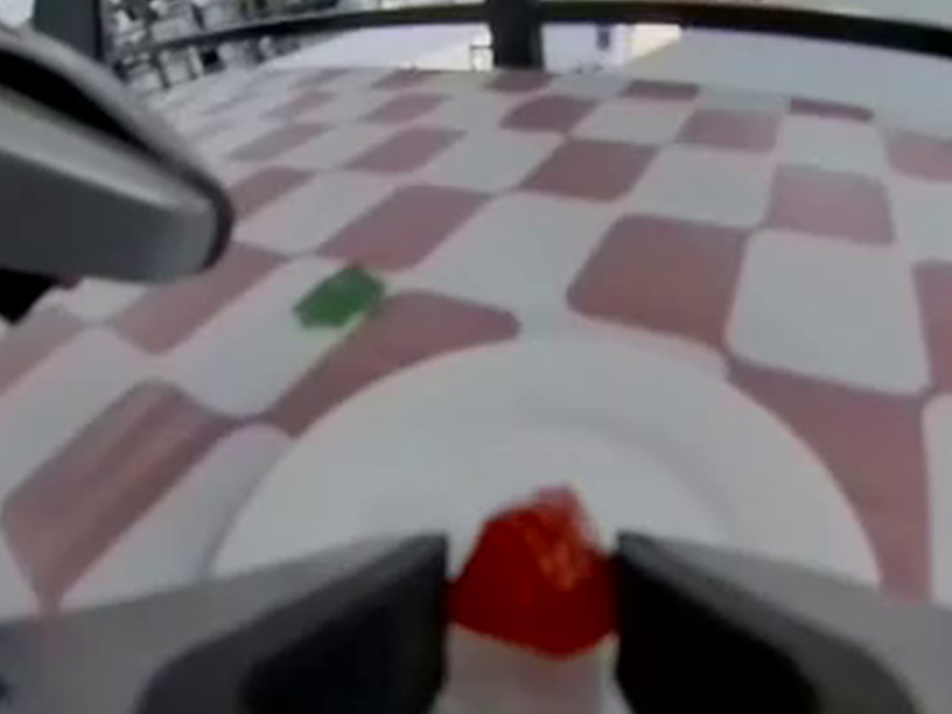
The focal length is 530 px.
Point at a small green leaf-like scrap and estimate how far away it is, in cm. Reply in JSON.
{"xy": [341, 302], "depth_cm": 24.6}
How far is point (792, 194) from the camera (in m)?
0.291
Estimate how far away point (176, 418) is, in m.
0.191
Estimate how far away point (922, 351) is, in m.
0.187
